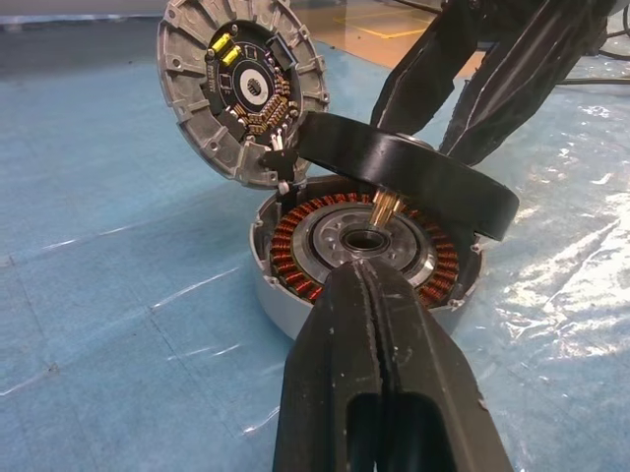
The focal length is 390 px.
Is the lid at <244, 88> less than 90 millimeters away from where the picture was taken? No
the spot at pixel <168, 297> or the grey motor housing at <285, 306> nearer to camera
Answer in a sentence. Out of the spot at pixel <168, 297> and the grey motor housing at <285, 306>, closest to the camera is the grey motor housing at <285, 306>.
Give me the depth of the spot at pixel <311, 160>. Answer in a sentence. The distance from the camera to the spot at pixel <311, 160> is 132 millimeters.
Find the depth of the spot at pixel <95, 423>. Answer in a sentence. From where the picture was taken, the spot at pixel <95, 423> is about 124 millimeters away.
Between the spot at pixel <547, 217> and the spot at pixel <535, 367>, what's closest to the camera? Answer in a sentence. Out of the spot at pixel <547, 217> and the spot at pixel <535, 367>, closest to the camera is the spot at pixel <535, 367>.
